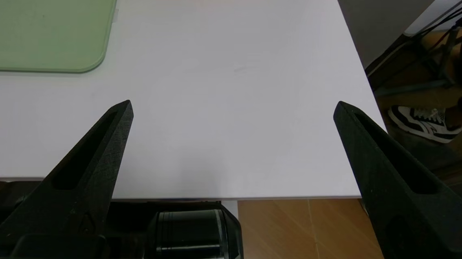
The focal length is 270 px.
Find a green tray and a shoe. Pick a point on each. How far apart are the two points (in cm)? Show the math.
Green tray: at (29, 19), depth ≈ 40.1 cm
Shoe: at (422, 121), depth ≈ 118.9 cm
Offset across the image ≈ 125.0 cm
Depth offset = 118.9 - 40.1 = 78.8 cm
Total distance = √(offset across the image² + depth offset²) = √(125.0² + 78.8²) = 147.8 cm
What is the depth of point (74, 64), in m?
0.37
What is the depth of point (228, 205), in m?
0.31
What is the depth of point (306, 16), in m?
0.47
